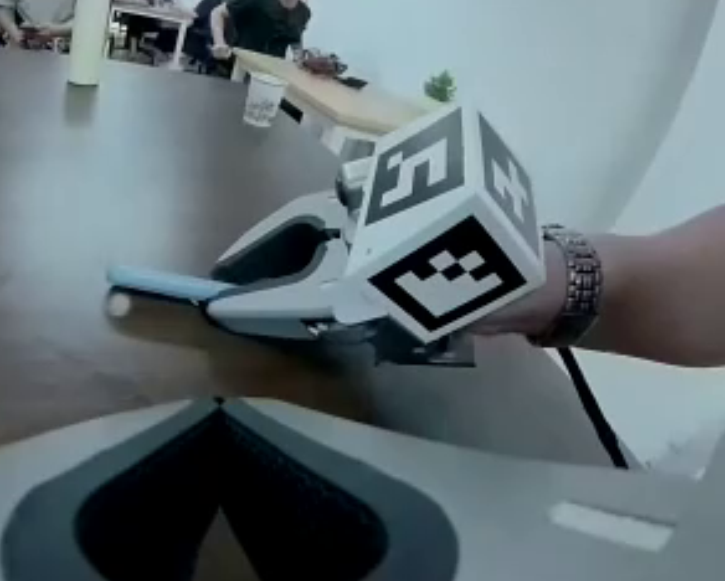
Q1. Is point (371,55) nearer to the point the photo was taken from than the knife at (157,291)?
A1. No

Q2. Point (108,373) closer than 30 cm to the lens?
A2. Yes

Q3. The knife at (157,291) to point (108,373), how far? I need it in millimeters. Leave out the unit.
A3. 72

